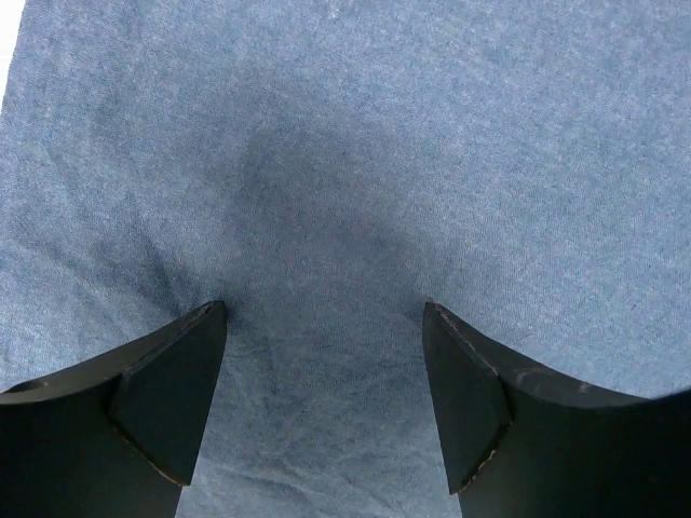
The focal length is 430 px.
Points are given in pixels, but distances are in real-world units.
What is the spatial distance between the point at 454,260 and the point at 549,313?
1.67 inches

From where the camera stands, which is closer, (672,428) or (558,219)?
(672,428)

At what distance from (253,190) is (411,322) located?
0.235 feet

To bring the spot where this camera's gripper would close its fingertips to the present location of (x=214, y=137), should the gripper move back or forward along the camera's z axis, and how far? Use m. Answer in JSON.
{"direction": "back", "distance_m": 0.019}

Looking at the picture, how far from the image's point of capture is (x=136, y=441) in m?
0.086

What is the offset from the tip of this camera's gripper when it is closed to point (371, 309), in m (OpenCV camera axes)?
(0.018, -0.001, 0.001)

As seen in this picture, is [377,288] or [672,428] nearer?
[672,428]

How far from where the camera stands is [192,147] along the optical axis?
131 mm

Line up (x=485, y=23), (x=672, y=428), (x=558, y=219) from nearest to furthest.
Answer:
(x=672, y=428)
(x=485, y=23)
(x=558, y=219)

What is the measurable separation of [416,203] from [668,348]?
0.115 metres

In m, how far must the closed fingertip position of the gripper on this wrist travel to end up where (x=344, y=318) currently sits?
0.009

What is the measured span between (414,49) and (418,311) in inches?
3.33

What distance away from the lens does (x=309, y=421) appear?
16.5 centimetres

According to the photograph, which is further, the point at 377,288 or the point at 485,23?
the point at 377,288

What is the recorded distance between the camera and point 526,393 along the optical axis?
0.070m

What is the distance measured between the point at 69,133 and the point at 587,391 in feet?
0.495

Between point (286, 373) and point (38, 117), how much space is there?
0.116m

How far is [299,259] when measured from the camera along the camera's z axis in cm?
14.3

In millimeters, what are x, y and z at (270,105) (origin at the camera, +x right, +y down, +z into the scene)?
(-20, -48, 127)

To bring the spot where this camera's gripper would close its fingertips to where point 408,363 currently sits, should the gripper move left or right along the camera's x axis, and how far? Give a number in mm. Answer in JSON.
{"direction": "right", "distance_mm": 32}

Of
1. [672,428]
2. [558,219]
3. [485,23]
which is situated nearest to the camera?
[672,428]

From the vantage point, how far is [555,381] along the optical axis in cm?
7.9

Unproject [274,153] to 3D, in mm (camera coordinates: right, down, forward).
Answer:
(-19, -34, 132)

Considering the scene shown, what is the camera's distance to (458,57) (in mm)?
124

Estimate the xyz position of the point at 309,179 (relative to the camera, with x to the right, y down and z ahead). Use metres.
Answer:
(-0.009, -0.027, 0.135)

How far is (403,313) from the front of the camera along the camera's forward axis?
0.151 meters

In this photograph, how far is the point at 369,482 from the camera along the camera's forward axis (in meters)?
0.176
